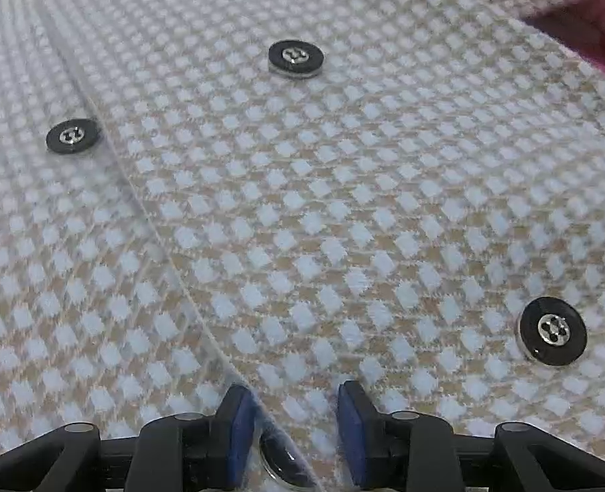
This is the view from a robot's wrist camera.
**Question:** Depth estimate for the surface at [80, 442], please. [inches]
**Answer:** 3in.

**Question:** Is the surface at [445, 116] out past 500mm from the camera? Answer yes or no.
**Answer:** No.

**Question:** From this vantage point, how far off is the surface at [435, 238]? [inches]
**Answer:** 7in.

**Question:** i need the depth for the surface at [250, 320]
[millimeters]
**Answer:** 150mm.

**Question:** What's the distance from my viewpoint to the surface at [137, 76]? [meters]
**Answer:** 0.23m.

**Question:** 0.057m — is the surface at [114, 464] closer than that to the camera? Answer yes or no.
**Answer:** No.

